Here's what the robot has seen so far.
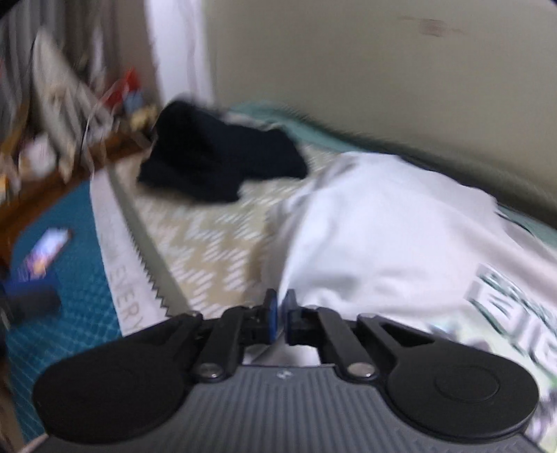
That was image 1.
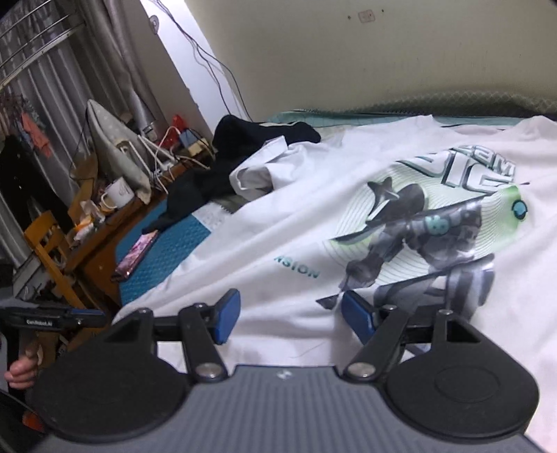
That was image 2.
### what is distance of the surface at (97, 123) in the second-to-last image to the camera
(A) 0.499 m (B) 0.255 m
A

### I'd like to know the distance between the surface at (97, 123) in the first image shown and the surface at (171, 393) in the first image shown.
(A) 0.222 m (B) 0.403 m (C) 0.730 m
C

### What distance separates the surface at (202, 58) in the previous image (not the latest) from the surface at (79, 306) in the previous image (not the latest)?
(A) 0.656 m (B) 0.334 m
A

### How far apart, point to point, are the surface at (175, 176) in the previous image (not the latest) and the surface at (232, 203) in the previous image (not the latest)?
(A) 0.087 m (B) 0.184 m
A

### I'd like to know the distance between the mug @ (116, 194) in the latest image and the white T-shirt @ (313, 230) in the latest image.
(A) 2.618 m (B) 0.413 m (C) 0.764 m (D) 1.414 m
C

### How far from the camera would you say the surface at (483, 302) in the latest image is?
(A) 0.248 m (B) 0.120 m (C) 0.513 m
B

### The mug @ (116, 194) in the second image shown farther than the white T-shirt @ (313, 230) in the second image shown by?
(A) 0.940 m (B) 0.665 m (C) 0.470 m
C

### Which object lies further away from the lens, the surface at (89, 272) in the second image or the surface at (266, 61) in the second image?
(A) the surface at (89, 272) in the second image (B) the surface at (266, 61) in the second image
A

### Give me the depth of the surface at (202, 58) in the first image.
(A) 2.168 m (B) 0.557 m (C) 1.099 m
B

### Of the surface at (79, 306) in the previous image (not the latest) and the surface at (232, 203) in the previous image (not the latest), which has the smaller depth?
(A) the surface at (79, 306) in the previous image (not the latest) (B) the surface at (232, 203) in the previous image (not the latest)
A

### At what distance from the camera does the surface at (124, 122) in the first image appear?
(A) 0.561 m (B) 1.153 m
A

